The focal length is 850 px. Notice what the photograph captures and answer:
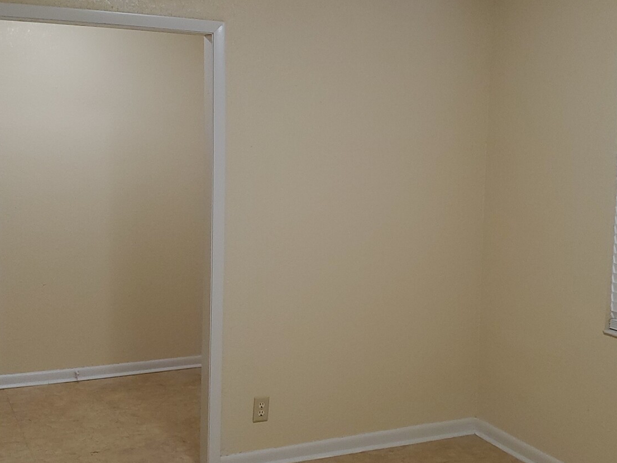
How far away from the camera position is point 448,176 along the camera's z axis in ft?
14.6

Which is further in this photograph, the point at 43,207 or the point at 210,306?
the point at 43,207

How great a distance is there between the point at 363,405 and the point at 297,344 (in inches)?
20.0

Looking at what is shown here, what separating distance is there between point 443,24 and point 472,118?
52cm

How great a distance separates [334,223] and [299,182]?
277mm

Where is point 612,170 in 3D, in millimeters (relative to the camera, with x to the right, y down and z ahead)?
(1345, -268, 3657)

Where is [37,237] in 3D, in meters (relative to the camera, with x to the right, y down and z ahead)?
(-1.65, 0.03, 5.31)

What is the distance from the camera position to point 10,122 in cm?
518

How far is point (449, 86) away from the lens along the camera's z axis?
4.37 metres

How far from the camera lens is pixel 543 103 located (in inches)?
160

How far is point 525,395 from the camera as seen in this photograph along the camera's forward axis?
4.28m

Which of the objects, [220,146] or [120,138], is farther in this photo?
[120,138]

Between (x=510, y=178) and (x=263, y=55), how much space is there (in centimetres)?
142

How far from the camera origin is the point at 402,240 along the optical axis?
14.3 feet

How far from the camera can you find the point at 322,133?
162 inches

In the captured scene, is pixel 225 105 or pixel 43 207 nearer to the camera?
pixel 225 105

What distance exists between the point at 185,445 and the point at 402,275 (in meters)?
1.41

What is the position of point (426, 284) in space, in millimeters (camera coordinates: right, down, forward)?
(625, 280, 4460)

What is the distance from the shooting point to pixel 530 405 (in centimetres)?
425

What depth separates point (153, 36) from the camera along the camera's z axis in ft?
18.0

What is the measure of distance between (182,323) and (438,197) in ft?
7.31
